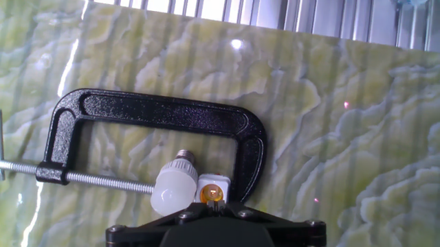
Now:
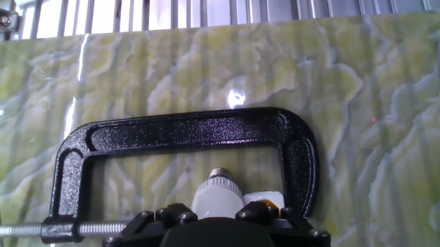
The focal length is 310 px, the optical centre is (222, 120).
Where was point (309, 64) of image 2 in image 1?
[281, 75]
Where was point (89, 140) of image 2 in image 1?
[81, 104]
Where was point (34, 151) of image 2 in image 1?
[33, 102]
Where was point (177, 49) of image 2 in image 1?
[169, 34]
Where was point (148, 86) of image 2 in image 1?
[138, 63]
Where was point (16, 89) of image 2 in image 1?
[20, 41]
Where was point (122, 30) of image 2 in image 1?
[122, 4]
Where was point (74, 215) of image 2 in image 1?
[63, 164]
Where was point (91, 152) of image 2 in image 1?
[82, 115]
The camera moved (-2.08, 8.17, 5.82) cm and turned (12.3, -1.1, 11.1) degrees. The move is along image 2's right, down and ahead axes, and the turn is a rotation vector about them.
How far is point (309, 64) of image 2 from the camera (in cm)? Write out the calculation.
Match in image 1: (281, 75)
Lens distortion: small
Corrected for the turn = (281, 75) rotated by (-12.3, 1.1, -11.1) degrees = (283, 130)
Disparity in y = 130 - 64 = 66 px
Pixels from centre = 130 - 120 = 10 px
Depth = (focal length * move down - pixels from centre * move ahead) / disparity = (310 * 8.17 - 10 * 5.82) / 66 = (2532.7 - 58.2) / 66 = 2474.5 / 66 = 37.5 cm
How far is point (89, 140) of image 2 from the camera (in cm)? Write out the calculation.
Match in image 1: (81, 104)
Lens distortion: small
Corrected for the turn = (81, 104) rotated by (-12.3, 1.1, -11.1) degrees = (91, 198)
Disparity in y = 198 - 140 = 58 px
Pixels from centre = 198 - 120 = 78 px
Depth = (focal length * move down - pixels from centre * move ahead) / disparity = (310 * 8.17 - 78 * 5.82) / 58 = (2532.7 - 453.96) / 58 = 2078.74 / 58 = 35.8 cm
